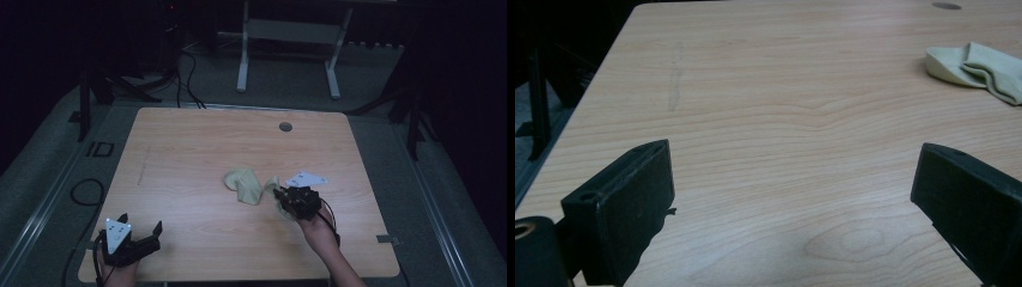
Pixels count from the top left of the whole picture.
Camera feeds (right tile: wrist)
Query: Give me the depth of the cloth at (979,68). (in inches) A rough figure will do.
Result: Estimated at 10 inches.
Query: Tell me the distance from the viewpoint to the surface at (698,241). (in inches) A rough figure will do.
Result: Maybe 5 inches.
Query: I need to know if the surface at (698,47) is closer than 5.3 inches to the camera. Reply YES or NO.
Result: NO.
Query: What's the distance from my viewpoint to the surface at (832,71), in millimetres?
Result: Around 278 millimetres.
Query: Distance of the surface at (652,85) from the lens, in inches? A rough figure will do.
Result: About 10 inches.
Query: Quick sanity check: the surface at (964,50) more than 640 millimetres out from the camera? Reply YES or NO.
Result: NO.
